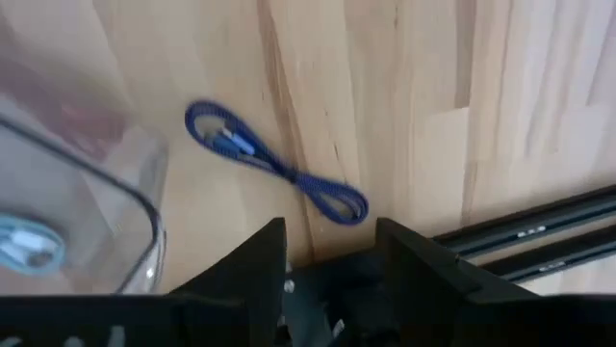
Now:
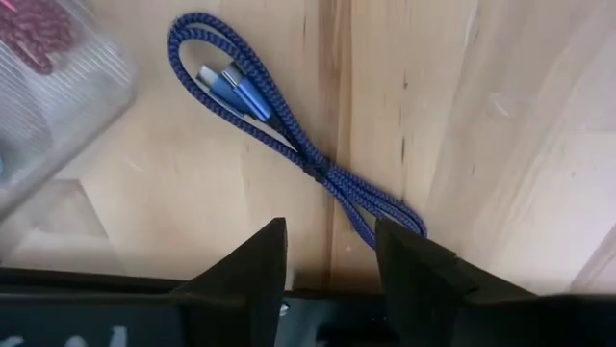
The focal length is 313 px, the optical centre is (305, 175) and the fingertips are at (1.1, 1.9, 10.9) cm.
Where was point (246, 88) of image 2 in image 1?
[236, 138]
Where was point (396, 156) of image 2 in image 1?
[333, 156]
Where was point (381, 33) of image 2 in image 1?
[305, 88]
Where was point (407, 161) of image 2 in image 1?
[341, 157]
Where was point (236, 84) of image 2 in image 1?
[229, 137]
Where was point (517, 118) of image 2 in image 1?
[390, 119]
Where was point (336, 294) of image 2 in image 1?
[324, 264]
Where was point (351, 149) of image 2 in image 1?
[306, 157]
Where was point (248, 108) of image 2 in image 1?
[241, 150]
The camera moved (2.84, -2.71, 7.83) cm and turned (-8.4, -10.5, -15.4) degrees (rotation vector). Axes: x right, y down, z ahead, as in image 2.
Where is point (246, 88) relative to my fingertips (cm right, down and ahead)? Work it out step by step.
Same point in image 1: (236, 138)
Lens distortion: small
Corrected for the turn = (236, 138) rotated by (8.4, 10.5, 15.4) degrees = (311, 82)
Disparity in x = 311 - 246 = 65 px
Pixels from centre = 311 - 305 = 6 px
Depth = (focal length * move right - pixels from centre * move ahead) / disparity = (313 * 2.84 - 6 * 7.83) / 65 = (888.92 - 46.98) / 65 = 841.94 / 65 = 13.0 cm
Right of the camera = (x - centre x) * depth / focal length = (246 - 305) * 13.0 / 313 = -2.5 cm
Down from the camera = (y - centre y) * depth / focal length = (88 - 175) * 13.0 / 313 = -3.6 cm
From the fingertips = (right, down, depth) - fingertips = (-2.5, -3.6, 13.0) - (1.1, 1.9, 10.9) = (-3.6, -5.5, 2.1) cm
Between the fingers? no
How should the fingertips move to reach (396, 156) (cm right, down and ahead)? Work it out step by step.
Same point in image 1: (333, 156)
Lens distortion: small
Corrected for the turn = (333, 156) rotated by (8.4, 10.5, 15.4) degrees = (404, 125)
Disparity in y = 125 - 156 = -31 px
Pixels from centre = 125 - 175 = -50 px
Depth = (focal length * move down - pixels from centre * move ahead) / disparity = (313 * (-2.71) - (-50) * 7.83) / (-31) = (-848.23 - (-391.5)) / (-31) = -456.73 / (-31) = 14.7 cm
Right of the camera = (x - centre x) * depth / focal length = (396 - 305) * 14.7 / 313 = 4.3 cm
Down from the camera = (y - centre y) * depth / focal length = (156 - 175) * 14.7 / 313 = -0.9 cm
From the fingertips = (right, down, depth) - fingertips = (4.3, -0.9, 14.7) - (1.1, 1.9, 10.9) = (3.2, -2.8, 3.8) cm
Between the fingers? no
